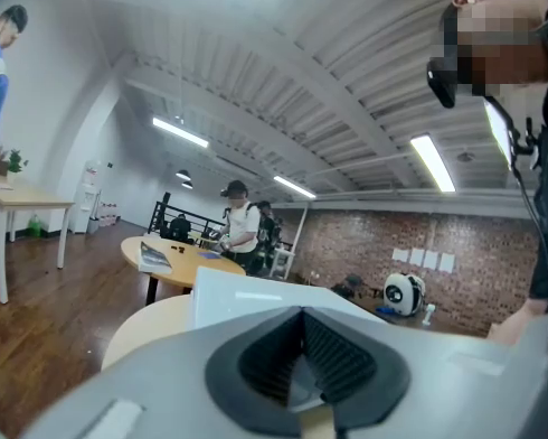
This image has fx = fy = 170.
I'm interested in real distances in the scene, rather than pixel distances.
Can you measure the point at (x=345, y=221) to the point at (x=336, y=94)?
Approx. 314 cm
How far do you reckon the point at (x=243, y=95) is from the point at (x=206, y=118)?
Approx. 130 cm
Work out how far the point at (x=394, y=212) is from the point at (x=304, y=125).
Approx. 243 cm
Find the distance between the point at (x=336, y=94) and the camera.
Approx. 147 cm
Along the viewing direction, how far away is the point at (x=206, y=118)?
Approx. 315 cm
Camera-to-point at (x=304, y=125) range?
Approx. 251 cm
depth of the point at (x=394, y=212)
Approx. 293 cm
How far back from the lens is the point at (x=243, y=95)?
Approx. 226 cm
